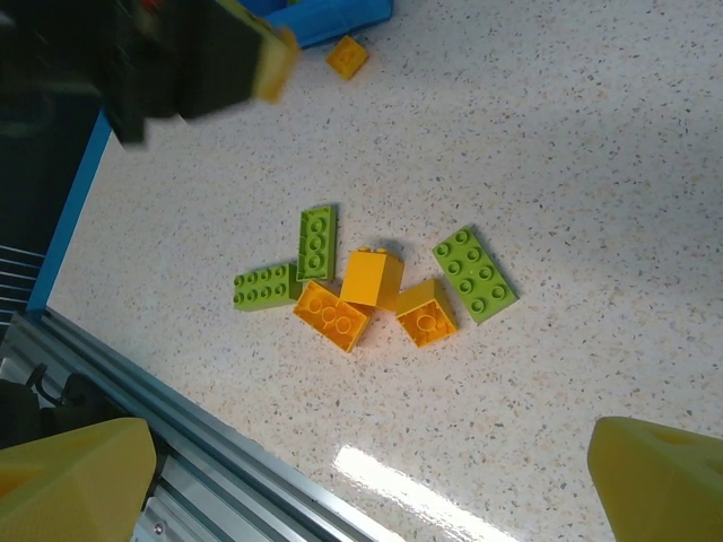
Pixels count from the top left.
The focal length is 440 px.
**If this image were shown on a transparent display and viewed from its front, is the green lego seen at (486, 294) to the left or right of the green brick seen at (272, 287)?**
right

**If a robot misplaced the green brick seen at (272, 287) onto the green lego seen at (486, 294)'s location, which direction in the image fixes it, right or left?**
left

